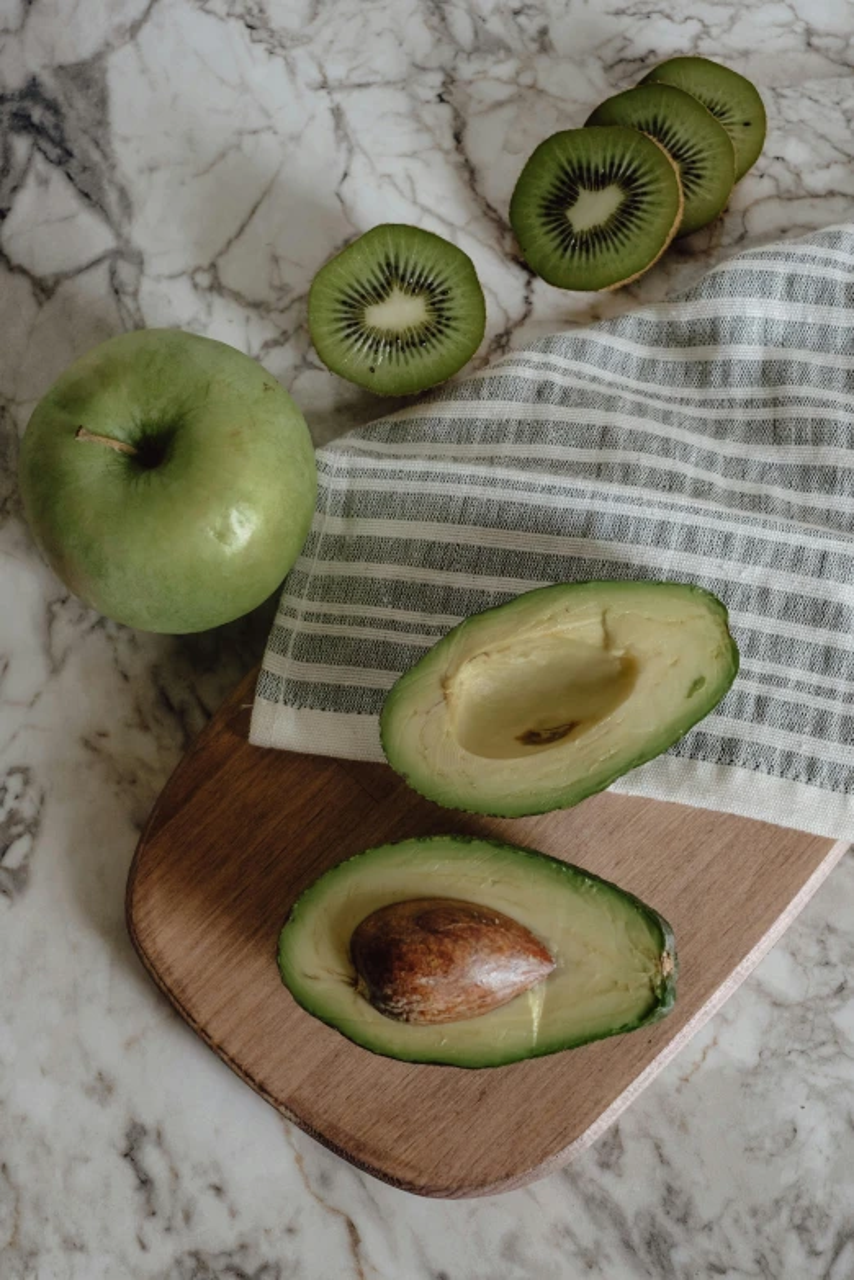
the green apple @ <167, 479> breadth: 8.0 cm
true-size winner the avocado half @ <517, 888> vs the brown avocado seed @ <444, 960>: the avocado half
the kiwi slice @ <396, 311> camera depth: 51.9 cm
